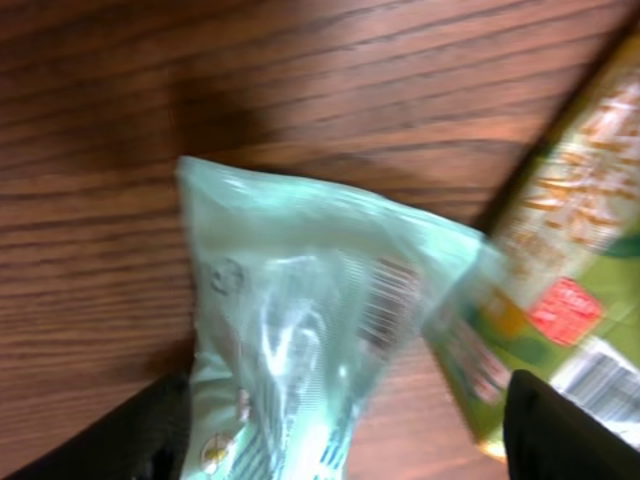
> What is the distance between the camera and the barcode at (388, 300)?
Looks like 14 centimeters.
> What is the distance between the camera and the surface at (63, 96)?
Looks like 11 centimeters.
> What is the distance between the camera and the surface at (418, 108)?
Looks like 12 centimeters.
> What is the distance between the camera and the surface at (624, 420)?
Looks like 10 centimeters.
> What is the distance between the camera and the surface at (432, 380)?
Looks like 18 centimeters.
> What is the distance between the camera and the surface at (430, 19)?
Looks like 11 centimeters.
